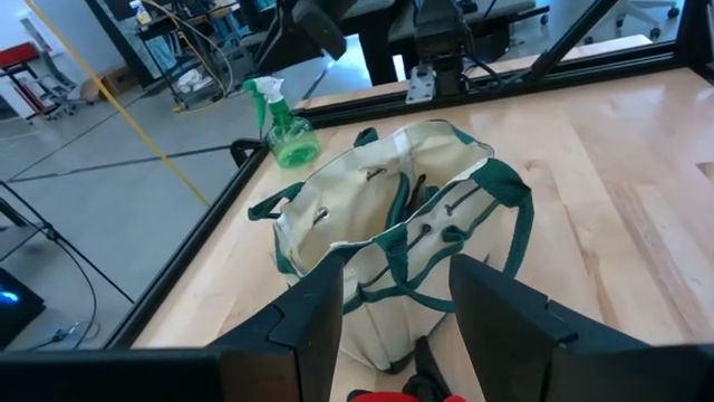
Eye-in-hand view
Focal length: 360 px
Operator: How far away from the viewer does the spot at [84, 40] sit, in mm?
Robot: 5020 millimeters
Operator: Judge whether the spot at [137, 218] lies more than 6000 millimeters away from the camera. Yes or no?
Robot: no
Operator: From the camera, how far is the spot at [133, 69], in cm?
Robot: 513.6 centimeters
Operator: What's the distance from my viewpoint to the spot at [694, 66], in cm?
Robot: 55.4 centimeters
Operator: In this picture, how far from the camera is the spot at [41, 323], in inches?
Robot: 75.3 inches
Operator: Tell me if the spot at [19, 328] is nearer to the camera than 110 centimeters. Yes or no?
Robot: no
